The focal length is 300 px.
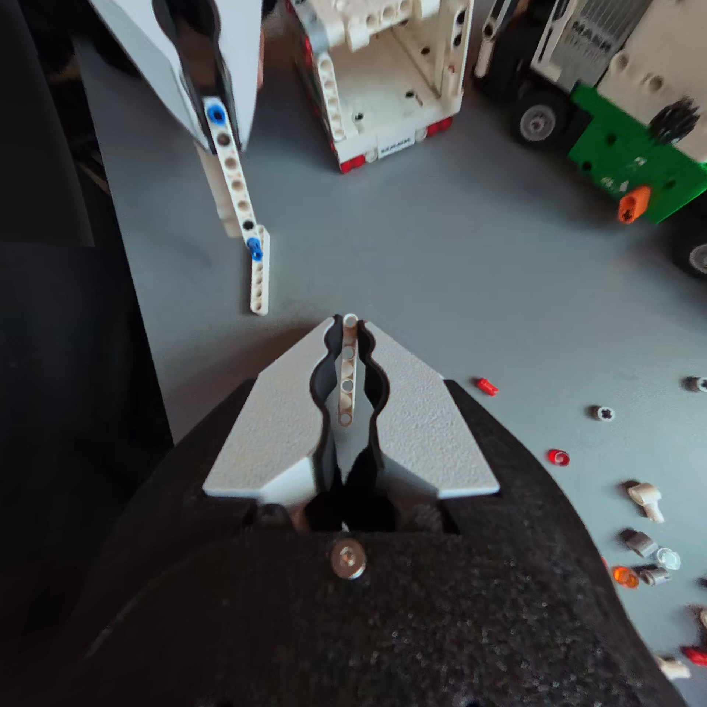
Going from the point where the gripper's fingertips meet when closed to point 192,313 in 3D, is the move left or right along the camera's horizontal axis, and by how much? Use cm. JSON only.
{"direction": "left", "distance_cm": 9.9}

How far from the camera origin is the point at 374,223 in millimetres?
180

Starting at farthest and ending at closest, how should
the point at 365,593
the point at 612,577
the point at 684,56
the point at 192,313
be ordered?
the point at 192,313, the point at 612,577, the point at 684,56, the point at 365,593

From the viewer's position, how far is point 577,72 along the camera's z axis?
0.131 meters

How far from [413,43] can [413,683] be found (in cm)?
26.7

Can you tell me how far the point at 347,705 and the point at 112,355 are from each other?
0.262 meters

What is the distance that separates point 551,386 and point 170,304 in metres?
0.224

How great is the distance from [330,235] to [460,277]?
81mm

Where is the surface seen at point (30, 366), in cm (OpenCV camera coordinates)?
(-20.5, 0.8, 18.8)

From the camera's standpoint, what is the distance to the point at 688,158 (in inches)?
4.77

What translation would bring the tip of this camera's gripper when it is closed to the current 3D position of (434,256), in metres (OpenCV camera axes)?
(0.048, -0.041, 0.019)

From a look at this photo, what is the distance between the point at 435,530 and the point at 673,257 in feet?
0.646

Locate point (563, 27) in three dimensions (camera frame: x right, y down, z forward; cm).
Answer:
(8.8, -13.7, 12.5)

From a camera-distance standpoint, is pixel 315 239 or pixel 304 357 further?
pixel 315 239

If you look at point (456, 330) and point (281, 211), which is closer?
point (456, 330)

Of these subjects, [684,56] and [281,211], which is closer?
[684,56]

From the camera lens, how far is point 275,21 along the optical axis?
216mm

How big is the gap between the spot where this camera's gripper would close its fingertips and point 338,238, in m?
0.062

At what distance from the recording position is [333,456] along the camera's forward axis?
154 millimetres

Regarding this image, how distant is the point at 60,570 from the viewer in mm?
165

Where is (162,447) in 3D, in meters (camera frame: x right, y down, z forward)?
(-0.145, 0.071, 0.225)

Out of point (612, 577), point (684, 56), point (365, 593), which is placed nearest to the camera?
point (365, 593)

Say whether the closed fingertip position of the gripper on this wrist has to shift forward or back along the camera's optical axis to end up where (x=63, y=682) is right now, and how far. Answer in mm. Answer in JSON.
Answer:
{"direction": "back", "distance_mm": 112}

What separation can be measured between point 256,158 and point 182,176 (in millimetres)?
53

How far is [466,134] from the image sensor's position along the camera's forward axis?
0.598 feet

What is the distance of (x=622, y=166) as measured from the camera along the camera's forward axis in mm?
141

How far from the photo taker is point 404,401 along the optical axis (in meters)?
0.087
